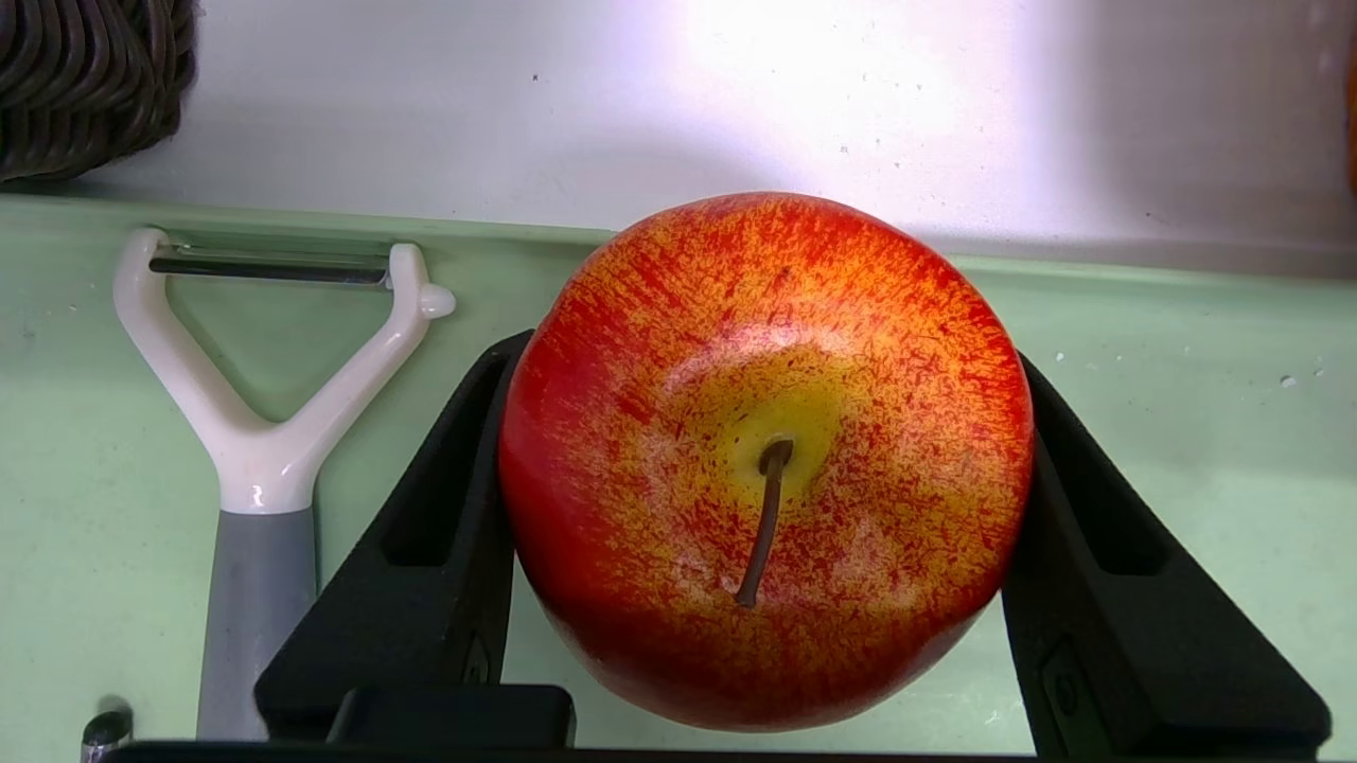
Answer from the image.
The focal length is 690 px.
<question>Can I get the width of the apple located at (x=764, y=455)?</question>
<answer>70 mm</answer>
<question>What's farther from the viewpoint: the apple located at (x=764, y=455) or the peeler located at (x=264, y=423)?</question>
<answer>the peeler</answer>
